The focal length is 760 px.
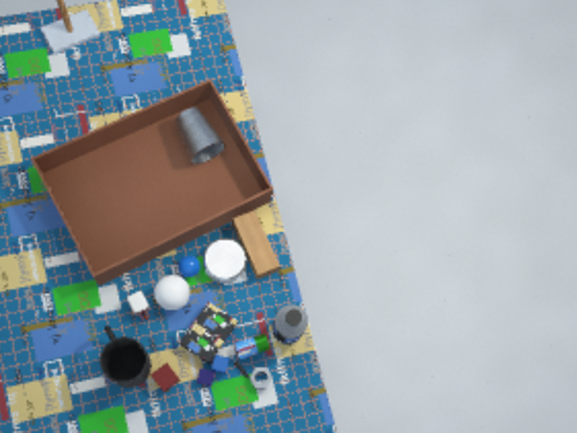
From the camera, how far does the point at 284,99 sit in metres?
2.407

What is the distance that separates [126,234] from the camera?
4.992 feet

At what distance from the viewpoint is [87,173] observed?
1553 millimetres

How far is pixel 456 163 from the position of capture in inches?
94.41

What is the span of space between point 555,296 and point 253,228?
3.942 feet

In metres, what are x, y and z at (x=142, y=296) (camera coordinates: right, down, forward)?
(-0.277, 0.153, 1.456)

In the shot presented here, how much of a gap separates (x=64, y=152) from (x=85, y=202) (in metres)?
0.101

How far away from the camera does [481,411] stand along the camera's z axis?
216.0cm

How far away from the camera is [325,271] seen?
7.374 feet

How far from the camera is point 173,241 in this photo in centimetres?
147.2

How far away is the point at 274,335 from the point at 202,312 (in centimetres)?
14.6

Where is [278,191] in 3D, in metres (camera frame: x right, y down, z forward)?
(-0.030, -0.071, 2.311)

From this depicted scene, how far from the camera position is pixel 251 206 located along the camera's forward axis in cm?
153.1

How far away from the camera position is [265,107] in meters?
2.393

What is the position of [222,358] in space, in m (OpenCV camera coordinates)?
(-0.125, 0.270, 1.438)

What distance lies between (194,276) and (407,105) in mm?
1198
